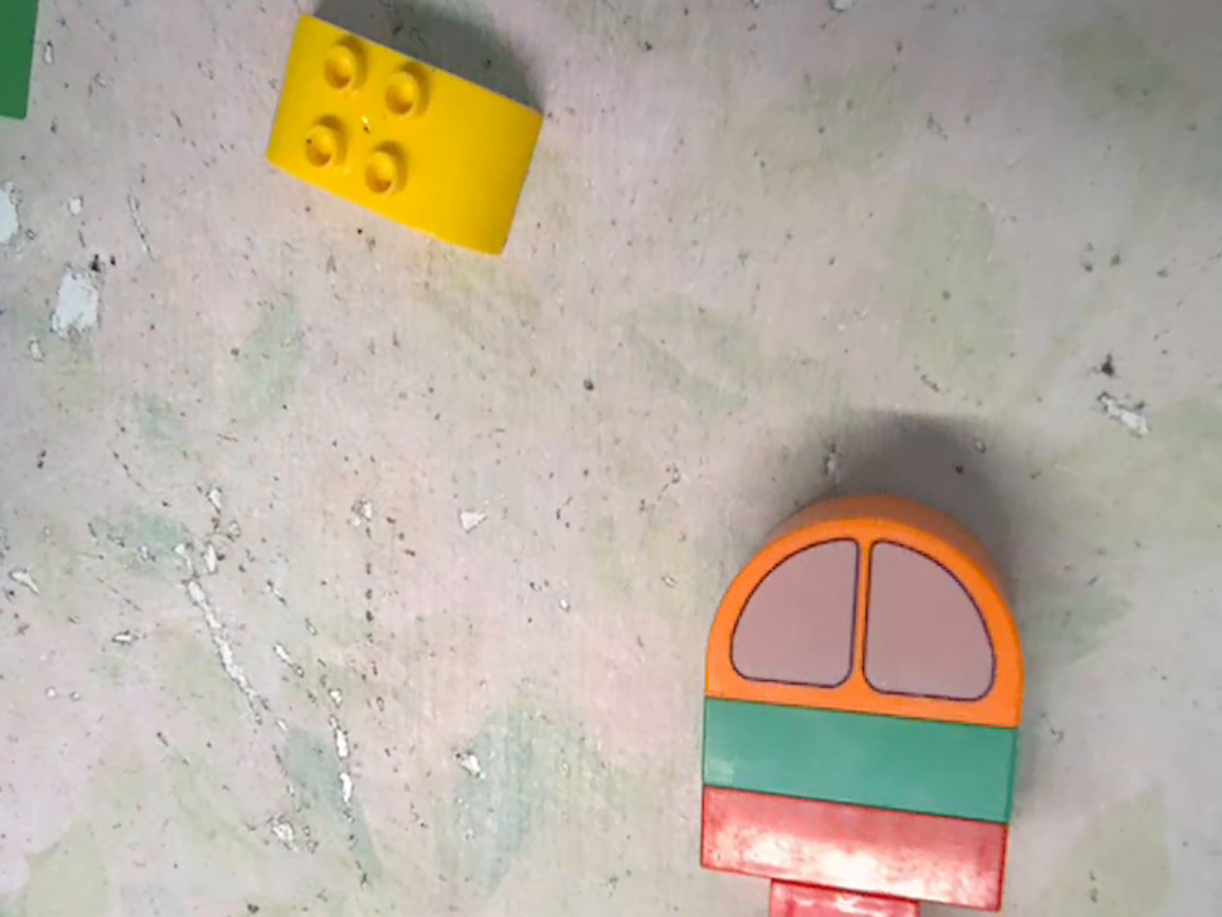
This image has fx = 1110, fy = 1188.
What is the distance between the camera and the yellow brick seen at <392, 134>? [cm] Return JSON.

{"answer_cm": 24.8}

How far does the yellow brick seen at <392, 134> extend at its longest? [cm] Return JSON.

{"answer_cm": 5.9}

